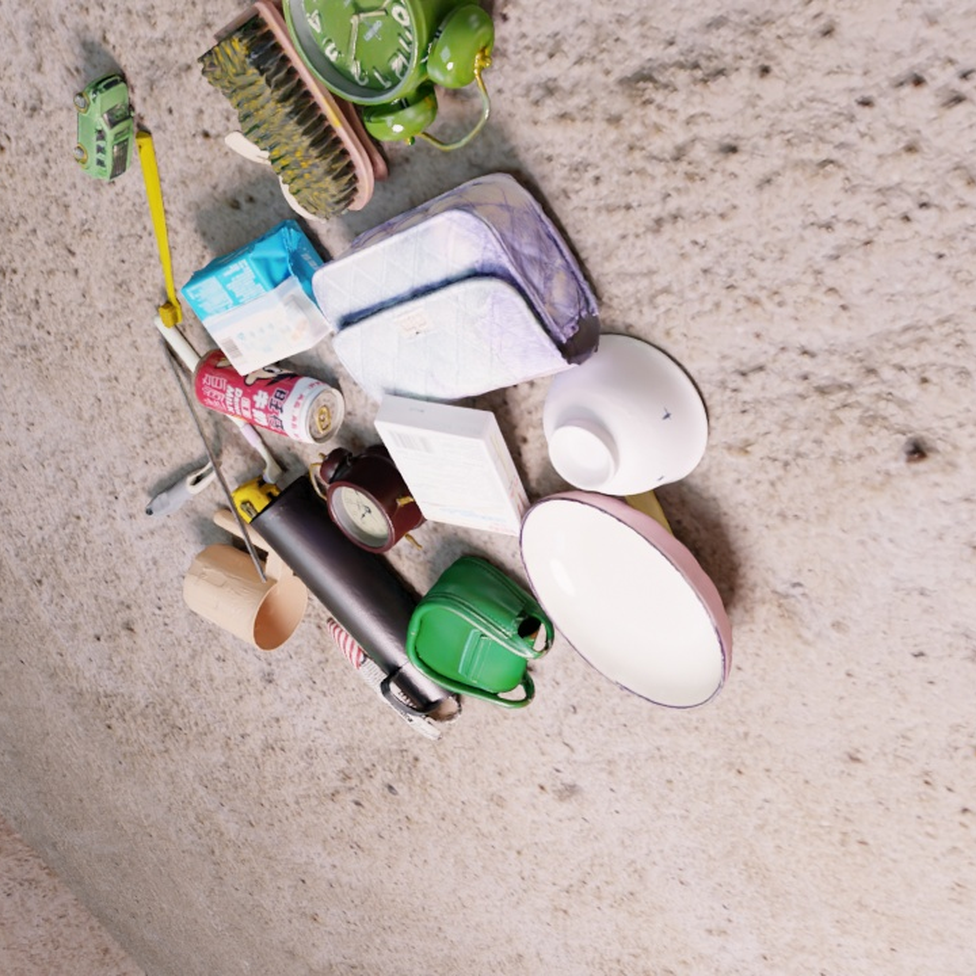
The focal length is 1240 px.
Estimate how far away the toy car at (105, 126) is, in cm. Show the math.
Edge pixels: (105, 75), (107, 181)
True span parallel to the image plane: about 8.5 cm
Span in pixels = sqrt((107 - 105)^2 + (181 - 75)^2) = 106 px
Depth = focal length * true span / span in pixels = 1240 * 8.5 / 106 = 99.4 cm
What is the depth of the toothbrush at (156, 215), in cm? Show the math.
Edge pixels: (145, 131), (172, 326)
True span parallel to the image plane: about 16.8 cm
Span in pixels = sqrt((172 - 145)^2 + (326 - 131)^2) = 197 px
Depth = focal length * true span / span in pixels = 1240 * 16.8 / 197 = 105.7 cm
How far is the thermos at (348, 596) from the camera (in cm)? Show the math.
Edge pixels: (260, 480), (452, 718)
True span parallel to the image plane: about 28.3 cm
Span in pixels = sqrt((452 - 260)^2 + (718 - 480)^2) = 306 px
Depth = focal length * true span / span in pixels = 1240 * 28.3 / 306 = 114.7 cm
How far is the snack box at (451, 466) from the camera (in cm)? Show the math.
Edge pixels: (384, 396), (517, 536)
True span parallel to the image plane: about 14.4 cm
Span in pixels = sqrt((517 - 384)^2 + (536 - 396)^2) = 193 px
Depth = focal length * true span / span in pixels = 1240 * 14.4 / 193 = 92.5 cm
